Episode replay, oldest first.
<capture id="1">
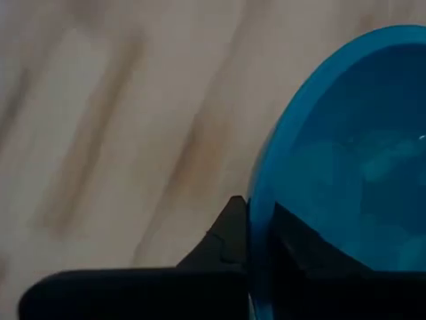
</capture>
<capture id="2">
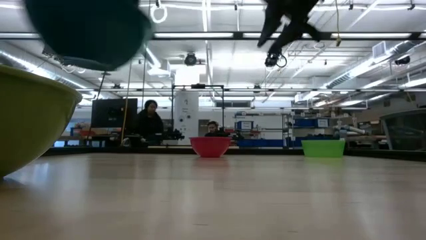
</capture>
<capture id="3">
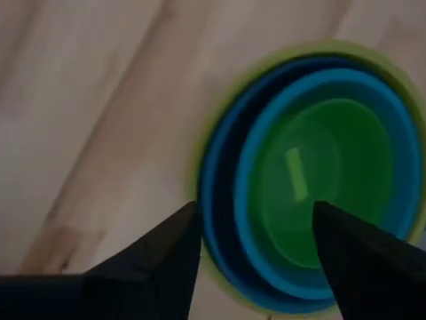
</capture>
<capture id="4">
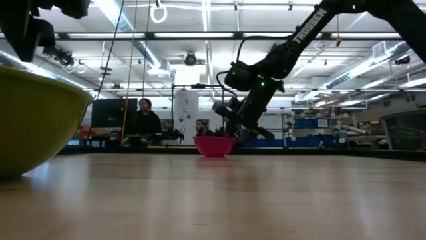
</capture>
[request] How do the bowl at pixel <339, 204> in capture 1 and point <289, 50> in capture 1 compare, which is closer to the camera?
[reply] Closer: the bowl at pixel <339, 204> in capture 1
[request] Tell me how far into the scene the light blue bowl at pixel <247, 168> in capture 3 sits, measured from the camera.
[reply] The depth is 16.5 centimeters.
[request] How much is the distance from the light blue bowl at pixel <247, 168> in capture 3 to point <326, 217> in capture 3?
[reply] Just about 8.1 centimeters.
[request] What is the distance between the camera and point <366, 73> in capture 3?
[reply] About 18.3 centimeters.
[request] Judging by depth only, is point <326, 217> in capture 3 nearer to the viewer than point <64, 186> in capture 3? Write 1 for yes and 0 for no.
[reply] 1
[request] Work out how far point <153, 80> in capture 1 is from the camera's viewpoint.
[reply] 27.1 centimeters or so.
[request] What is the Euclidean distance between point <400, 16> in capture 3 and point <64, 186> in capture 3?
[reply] Straight line: 34.1 centimeters.
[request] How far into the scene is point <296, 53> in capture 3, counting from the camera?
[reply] Depth: 17.2 centimeters.
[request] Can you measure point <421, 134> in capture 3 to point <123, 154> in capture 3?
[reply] 23.0 centimeters
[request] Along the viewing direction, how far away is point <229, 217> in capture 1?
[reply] 8.6 centimeters, roughly.
